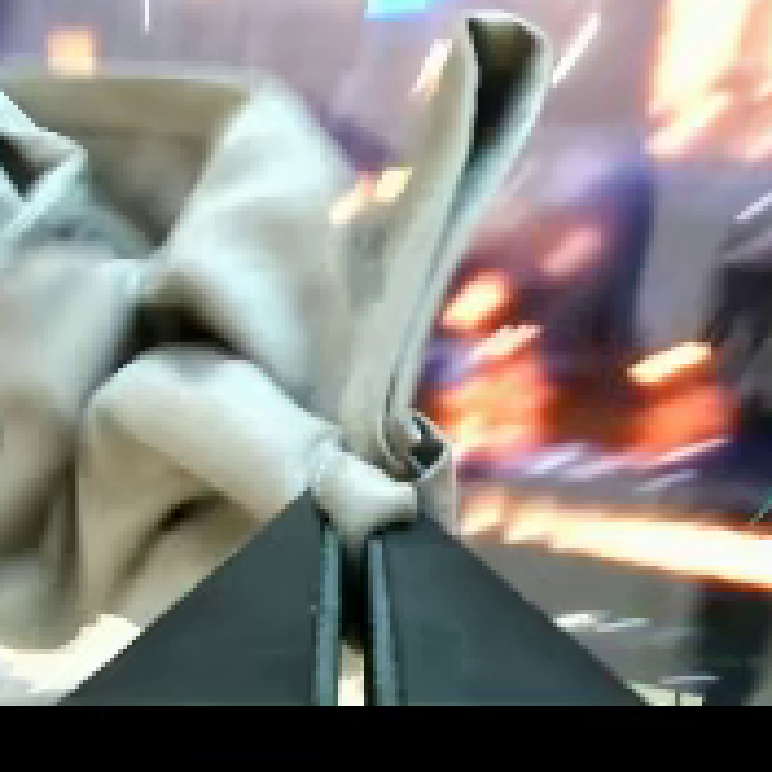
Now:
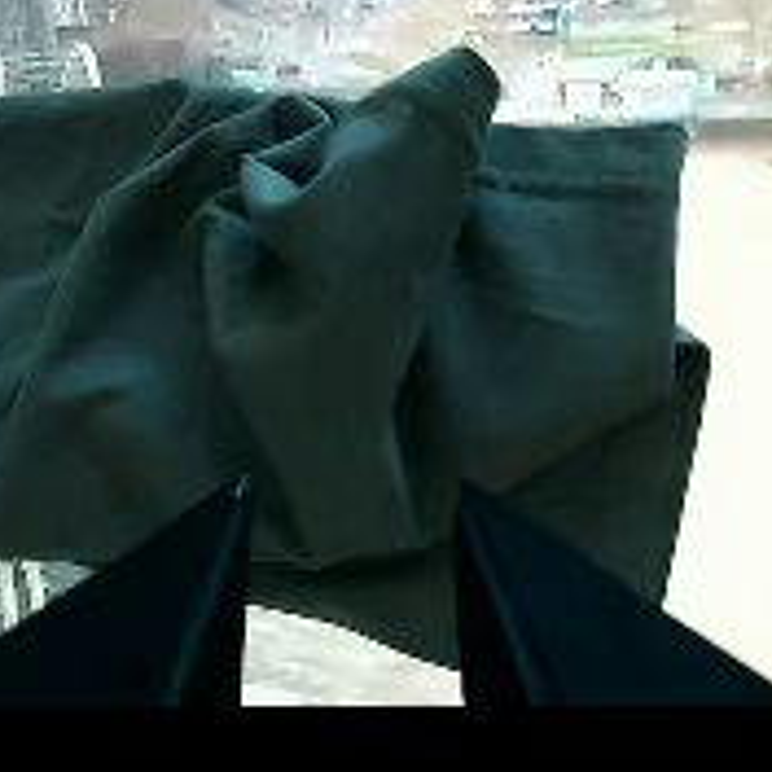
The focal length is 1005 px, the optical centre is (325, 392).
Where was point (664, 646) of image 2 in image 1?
on the gripper
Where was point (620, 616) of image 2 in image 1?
on the gripper
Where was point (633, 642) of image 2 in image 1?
on the gripper
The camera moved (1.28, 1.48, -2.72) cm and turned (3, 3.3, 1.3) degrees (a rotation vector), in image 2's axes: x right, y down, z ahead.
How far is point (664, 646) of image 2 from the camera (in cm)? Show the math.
Match in image 1: it moves with the camera, so can't triangulate
Depth by eye ≈ 13.7 cm
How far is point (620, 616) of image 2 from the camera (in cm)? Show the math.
Match in image 1: it moves with the camera, so can't triangulate
Depth by eye ≈ 14.6 cm
